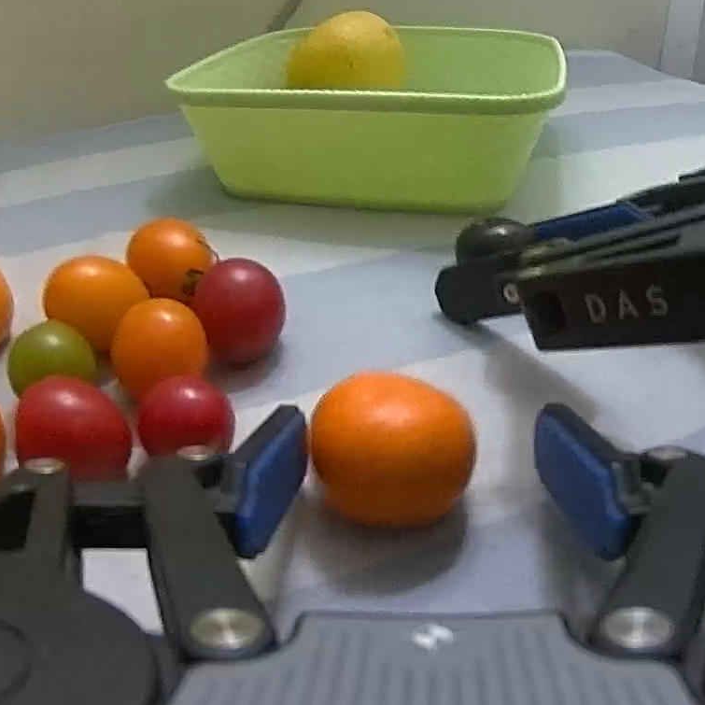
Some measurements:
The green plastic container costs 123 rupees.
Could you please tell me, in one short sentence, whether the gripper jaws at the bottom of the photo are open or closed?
The gripper jaws are open.
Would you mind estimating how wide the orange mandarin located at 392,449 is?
3.6 centimeters.
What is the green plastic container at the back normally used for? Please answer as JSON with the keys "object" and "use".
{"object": "green plastic container", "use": "holding or storing items"}
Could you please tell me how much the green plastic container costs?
123 rupees
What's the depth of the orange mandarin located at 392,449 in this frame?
13.9 centimeters.
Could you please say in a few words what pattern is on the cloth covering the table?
Broad pale stripes
